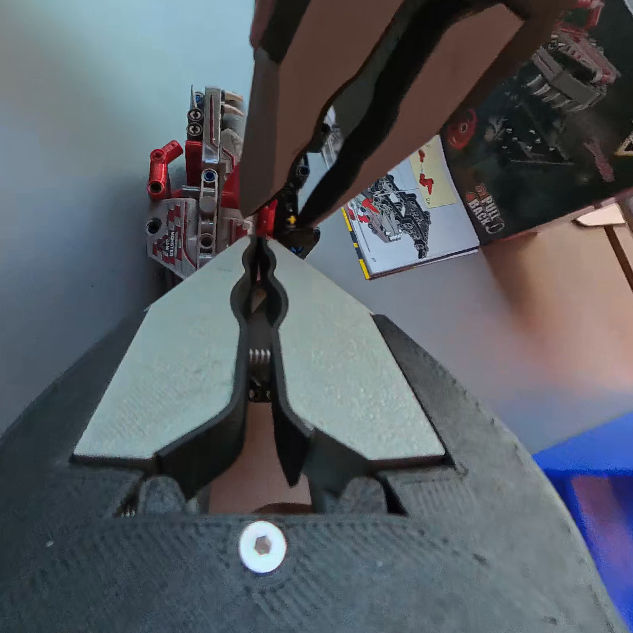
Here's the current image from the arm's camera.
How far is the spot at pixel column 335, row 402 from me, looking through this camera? Roughly 0.077 m from the viewpoint.
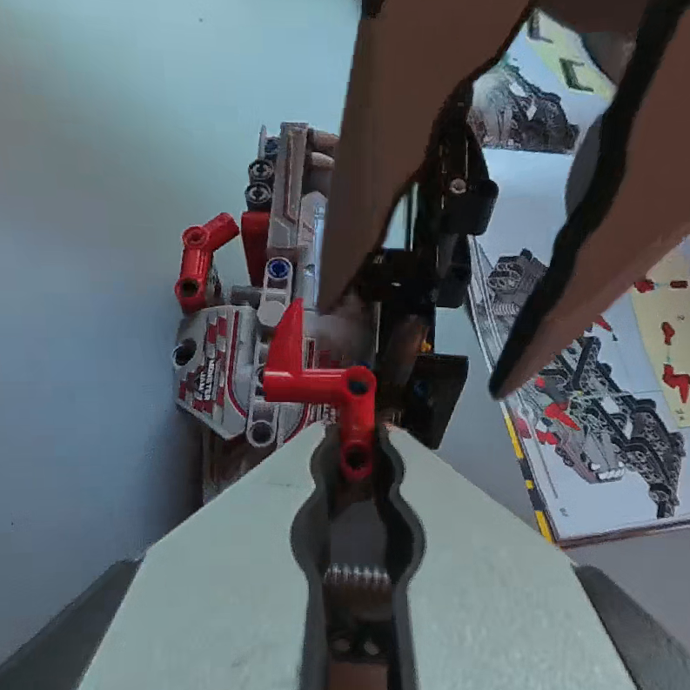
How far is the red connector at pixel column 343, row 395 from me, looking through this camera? Roughly 0.147 m from the viewpoint.
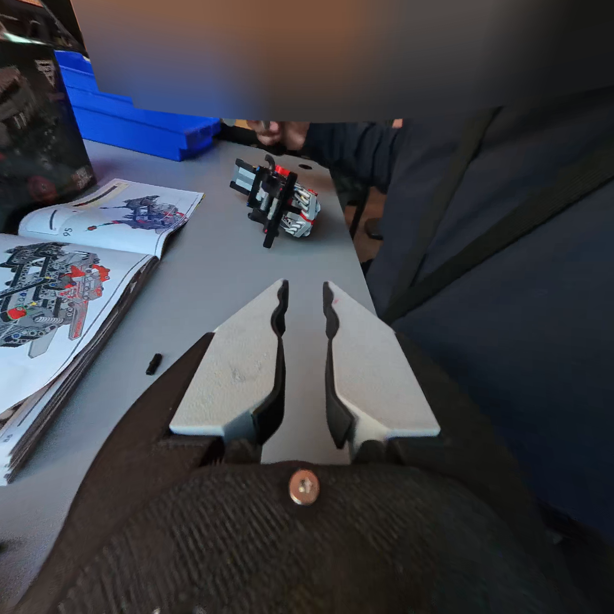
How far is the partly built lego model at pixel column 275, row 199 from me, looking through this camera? Roughly 0.287 m from the viewpoint.
